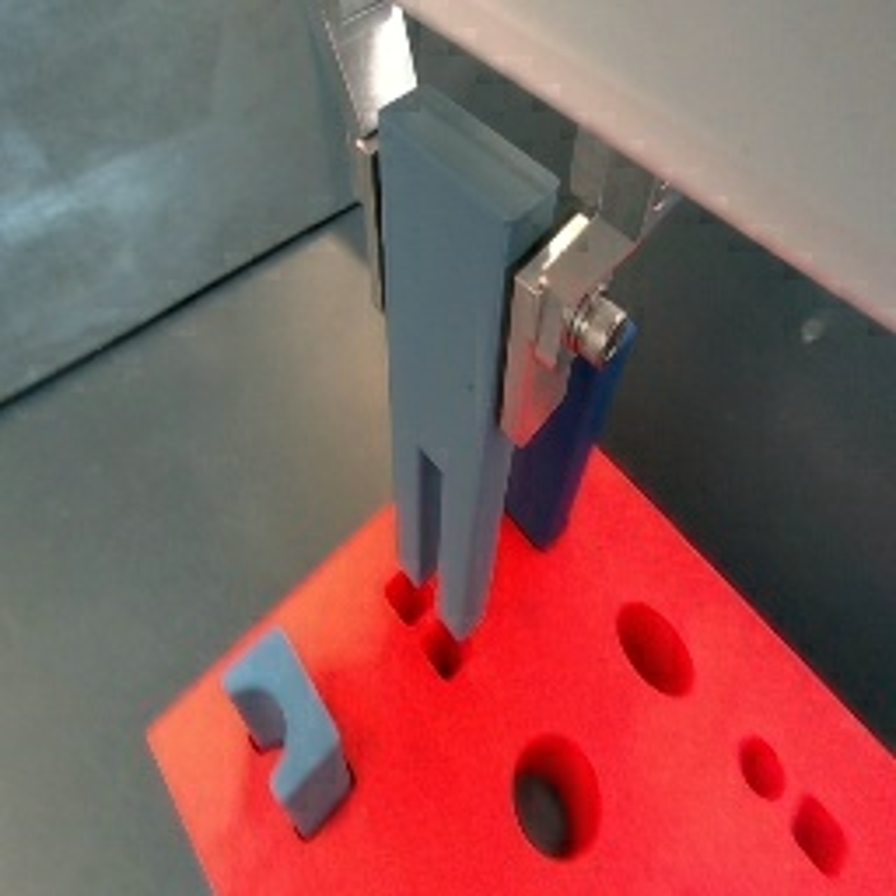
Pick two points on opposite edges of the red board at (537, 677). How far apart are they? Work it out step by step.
Physical size ≈ 26.8 cm
Edges: (204, 677), (813, 677)
Apparent size = 813 - 204 = 609 px
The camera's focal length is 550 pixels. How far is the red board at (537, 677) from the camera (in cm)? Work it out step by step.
Depth = focal length * physical size / apparent size = 550 * 26.8 / 609 = 24.2 cm
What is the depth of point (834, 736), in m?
0.23
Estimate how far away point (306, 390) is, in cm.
36.7
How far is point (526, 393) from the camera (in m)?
0.13
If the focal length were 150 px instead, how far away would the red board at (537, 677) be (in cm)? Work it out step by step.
Depth = focal length * physical size / apparent size = 150 * 26.8 / 609 = 6.6 cm
